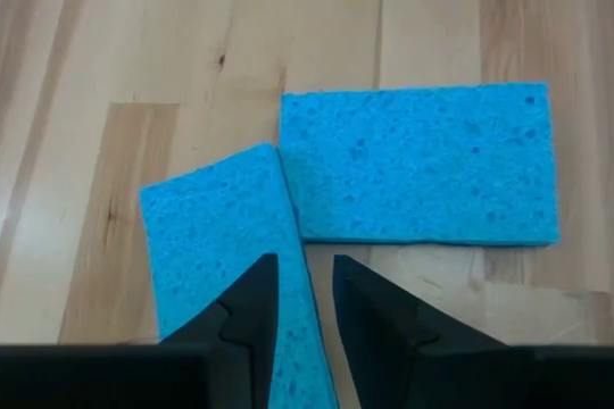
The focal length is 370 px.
Distance from the claw tips to the blue sponge near (x=418, y=165) is estimated at 69 mm.
